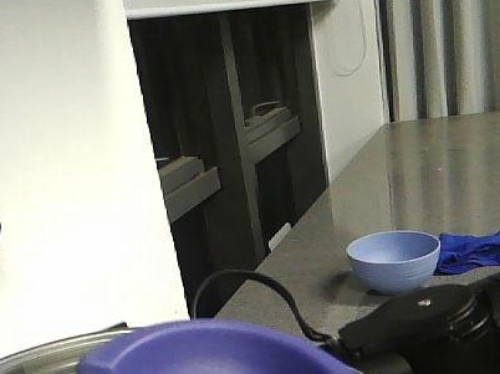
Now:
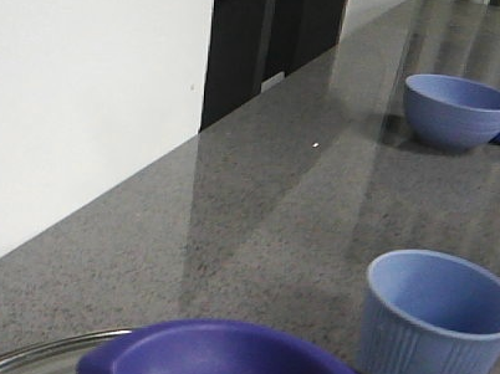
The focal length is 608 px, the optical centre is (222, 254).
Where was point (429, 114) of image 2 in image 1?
[371, 273]
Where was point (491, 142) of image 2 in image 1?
[436, 274]
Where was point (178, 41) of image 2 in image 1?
[152, 291]
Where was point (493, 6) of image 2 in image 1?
[452, 117]
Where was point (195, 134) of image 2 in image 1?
hidden
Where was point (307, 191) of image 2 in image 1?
hidden
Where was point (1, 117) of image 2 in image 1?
out of view
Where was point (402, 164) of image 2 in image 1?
hidden
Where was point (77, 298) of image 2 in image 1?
out of view
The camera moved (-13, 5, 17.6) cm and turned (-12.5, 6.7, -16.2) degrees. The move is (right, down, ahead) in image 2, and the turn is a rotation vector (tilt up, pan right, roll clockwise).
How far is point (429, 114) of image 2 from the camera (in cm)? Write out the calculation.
Match in image 1: (371, 273)
Lens distortion: small
Without the rotation = (371, 273) rotated by (12.5, -6.7, 16.2) degrees = (307, 173)
Disparity in x = 307 - 429 = -122 px
Pixels from centre = 307 - 222 = 85 px
Depth = (focal length × move right - pixels from centre × move ahead) / disparity = (608 × (-13) - 85 × 17.6) / (-122) = (-7904 - 1496) / (-122) = -9400 / (-122) = 77.0 cm
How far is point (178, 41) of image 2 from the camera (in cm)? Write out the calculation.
Match in image 1: (152, 291)
Lens distortion: small
Without the rotation = (152, 291) rotated by (12.5, -6.7, 16.2) degrees = (89, 126)
Disparity in x = 89 - 178 = -89 px
Pixels from centre = 89 - 222 = -133 px
Depth = (focal length × move right - pixels from centre × move ahead) / disparity = (608 × (-13) - (-133) × 17.6) / (-89) = (-7904 - (-2340.8)) / (-89) = -5563.2 / (-89) = 62.5 cm
